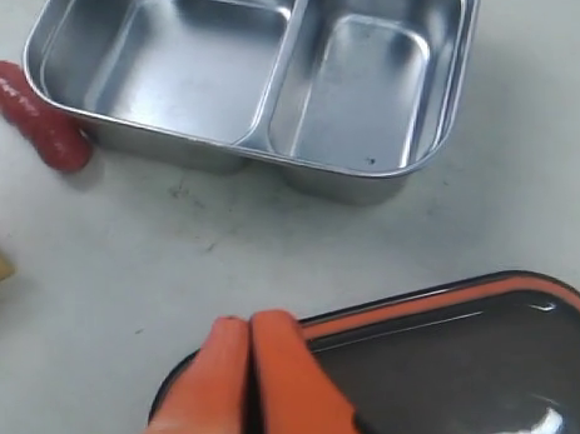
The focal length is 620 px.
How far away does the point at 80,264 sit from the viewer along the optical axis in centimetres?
33.0

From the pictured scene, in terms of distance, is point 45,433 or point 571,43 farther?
point 571,43

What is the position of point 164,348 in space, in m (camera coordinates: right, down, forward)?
(-0.063, 0.066, 0.312)

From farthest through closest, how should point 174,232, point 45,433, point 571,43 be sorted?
point 571,43 > point 174,232 > point 45,433

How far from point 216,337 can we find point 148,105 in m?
0.28

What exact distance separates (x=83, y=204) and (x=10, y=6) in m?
0.16

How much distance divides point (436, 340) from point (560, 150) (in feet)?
0.43

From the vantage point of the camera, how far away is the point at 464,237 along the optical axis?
0.33 m

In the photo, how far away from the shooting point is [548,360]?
30.1 centimetres

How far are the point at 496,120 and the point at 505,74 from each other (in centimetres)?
3.3

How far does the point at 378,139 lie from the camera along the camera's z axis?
352mm

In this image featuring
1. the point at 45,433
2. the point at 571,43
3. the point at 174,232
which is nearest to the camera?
the point at 45,433

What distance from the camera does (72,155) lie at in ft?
1.11

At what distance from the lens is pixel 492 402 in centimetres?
29.5

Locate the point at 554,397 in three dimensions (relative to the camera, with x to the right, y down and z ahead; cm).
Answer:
(12.0, 8.2, 29.6)

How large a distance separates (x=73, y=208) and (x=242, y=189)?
3.79 inches

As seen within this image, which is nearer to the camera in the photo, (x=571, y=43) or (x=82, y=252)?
(x=82, y=252)

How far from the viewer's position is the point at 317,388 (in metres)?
0.09

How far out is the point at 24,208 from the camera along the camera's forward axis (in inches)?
13.53

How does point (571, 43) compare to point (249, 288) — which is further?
point (571, 43)

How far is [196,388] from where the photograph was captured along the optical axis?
0.289 ft

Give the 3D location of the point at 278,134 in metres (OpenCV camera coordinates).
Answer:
(-0.006, -0.043, 0.322)

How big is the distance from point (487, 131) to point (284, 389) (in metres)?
0.30
